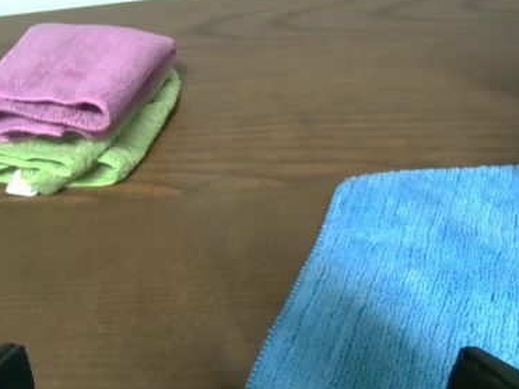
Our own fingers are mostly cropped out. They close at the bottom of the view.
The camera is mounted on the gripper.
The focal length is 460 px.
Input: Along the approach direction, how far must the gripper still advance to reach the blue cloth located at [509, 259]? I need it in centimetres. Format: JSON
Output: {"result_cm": 14.7}
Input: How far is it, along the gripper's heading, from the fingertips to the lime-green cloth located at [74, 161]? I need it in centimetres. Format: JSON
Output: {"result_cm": 22.0}
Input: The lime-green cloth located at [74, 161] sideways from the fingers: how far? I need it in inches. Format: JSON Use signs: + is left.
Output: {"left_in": 4.3}
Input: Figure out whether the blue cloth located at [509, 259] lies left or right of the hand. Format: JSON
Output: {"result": "right"}
